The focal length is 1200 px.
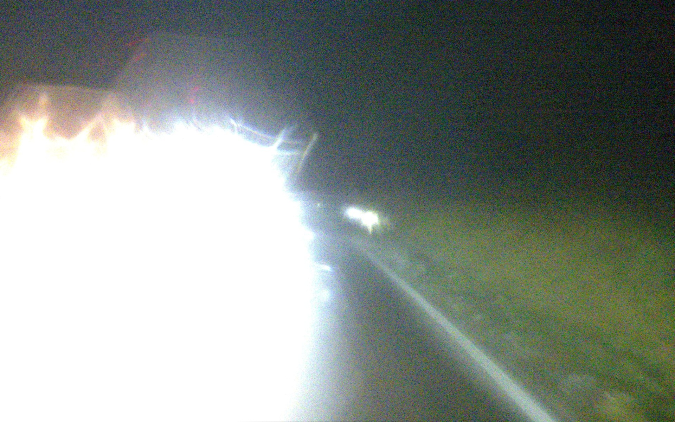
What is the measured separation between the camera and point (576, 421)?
802 centimetres

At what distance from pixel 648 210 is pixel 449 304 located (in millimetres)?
4030

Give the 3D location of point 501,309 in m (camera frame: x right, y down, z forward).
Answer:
(2.18, 1.33, 15.75)

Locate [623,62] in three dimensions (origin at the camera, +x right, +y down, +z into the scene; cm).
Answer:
(526, -262, 2202)

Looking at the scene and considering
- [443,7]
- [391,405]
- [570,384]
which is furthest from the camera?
[443,7]

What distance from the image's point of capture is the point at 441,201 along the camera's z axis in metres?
41.7

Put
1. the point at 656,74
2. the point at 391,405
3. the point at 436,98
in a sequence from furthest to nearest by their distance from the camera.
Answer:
1. the point at 436,98
2. the point at 656,74
3. the point at 391,405

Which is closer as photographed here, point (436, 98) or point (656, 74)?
point (656, 74)

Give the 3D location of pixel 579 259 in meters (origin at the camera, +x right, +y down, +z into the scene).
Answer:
(3.76, 0.81, 18.51)

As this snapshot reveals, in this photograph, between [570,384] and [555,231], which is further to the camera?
[555,231]

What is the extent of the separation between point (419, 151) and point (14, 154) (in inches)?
1897

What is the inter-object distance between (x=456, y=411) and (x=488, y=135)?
3334 centimetres

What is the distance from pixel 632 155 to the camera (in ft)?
82.3

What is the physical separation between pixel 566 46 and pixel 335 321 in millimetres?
15285

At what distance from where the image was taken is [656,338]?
11.6 meters

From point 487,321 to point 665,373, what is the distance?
3.87 meters

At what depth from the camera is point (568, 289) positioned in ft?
53.5

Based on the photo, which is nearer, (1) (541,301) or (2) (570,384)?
(2) (570,384)

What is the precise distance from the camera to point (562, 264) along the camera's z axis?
19.2m

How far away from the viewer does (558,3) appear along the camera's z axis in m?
29.1

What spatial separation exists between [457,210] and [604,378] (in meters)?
27.0

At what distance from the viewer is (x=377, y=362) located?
1056 cm

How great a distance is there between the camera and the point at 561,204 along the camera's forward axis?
24.4m
